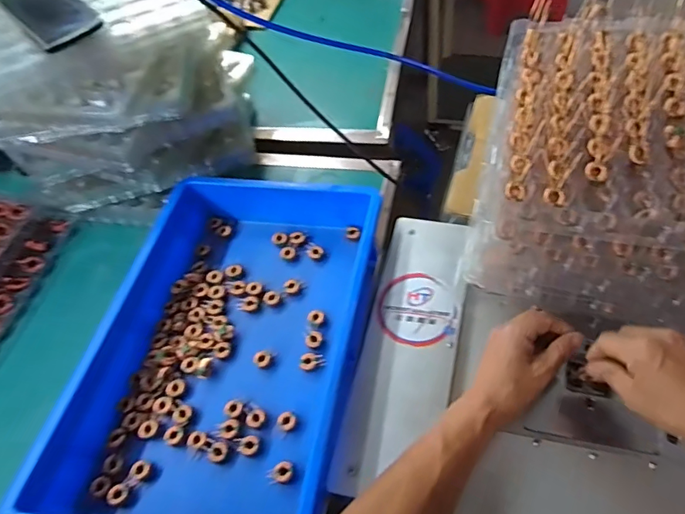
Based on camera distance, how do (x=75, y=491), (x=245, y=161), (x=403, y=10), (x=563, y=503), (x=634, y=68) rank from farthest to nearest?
(x=403, y=10) → (x=245, y=161) → (x=75, y=491) → (x=634, y=68) → (x=563, y=503)

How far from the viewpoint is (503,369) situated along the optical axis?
1.441ft

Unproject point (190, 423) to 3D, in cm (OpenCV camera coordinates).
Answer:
(-16.7, 18.8, 55.3)

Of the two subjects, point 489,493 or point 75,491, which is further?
point 75,491

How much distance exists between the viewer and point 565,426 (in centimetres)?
54.2

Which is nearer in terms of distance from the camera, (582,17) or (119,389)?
(582,17)

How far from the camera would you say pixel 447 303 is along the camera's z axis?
551 mm

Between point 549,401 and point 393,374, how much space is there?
0.199 metres

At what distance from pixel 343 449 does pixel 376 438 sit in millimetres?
35

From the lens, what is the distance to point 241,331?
0.619 m

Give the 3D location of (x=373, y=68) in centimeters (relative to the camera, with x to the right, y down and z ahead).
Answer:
(6.8, -37.8, 94.6)

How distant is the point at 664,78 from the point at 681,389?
323 millimetres

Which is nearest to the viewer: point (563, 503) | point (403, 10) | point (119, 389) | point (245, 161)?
point (563, 503)

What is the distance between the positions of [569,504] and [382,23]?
927mm

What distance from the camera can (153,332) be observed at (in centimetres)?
61.9

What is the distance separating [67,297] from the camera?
0.713 metres

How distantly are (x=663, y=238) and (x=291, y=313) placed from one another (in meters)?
0.430

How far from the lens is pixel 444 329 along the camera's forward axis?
21.01 inches

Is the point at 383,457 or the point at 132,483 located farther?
the point at 132,483

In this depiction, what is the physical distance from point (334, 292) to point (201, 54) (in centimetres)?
40.2

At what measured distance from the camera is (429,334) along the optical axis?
53.4 cm

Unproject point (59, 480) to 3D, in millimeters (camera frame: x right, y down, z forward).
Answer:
(-280, 226, 510)

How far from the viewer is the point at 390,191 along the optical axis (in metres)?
0.722
